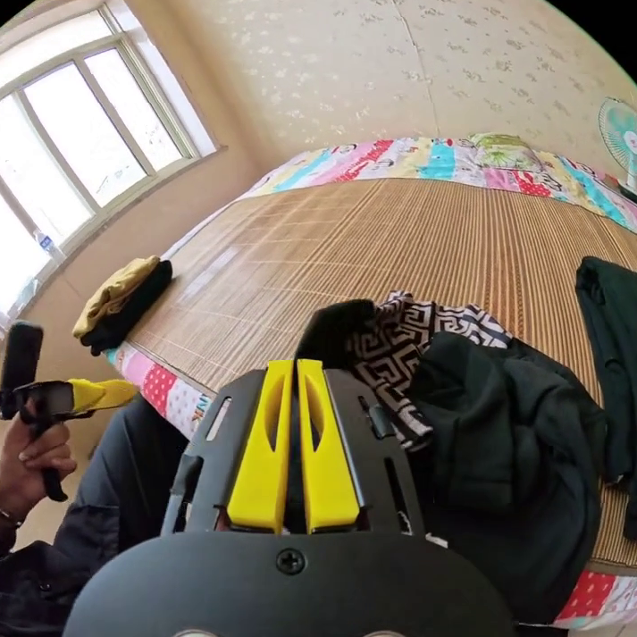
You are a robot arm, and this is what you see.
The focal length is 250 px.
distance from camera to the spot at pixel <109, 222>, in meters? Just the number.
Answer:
1.178
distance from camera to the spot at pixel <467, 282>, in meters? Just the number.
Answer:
0.417
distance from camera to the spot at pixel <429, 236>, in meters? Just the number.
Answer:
0.544
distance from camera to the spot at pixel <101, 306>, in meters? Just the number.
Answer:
0.588
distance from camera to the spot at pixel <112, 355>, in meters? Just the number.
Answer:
0.629
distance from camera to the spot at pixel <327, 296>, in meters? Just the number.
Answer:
0.488
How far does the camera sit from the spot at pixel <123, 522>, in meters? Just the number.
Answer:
0.250
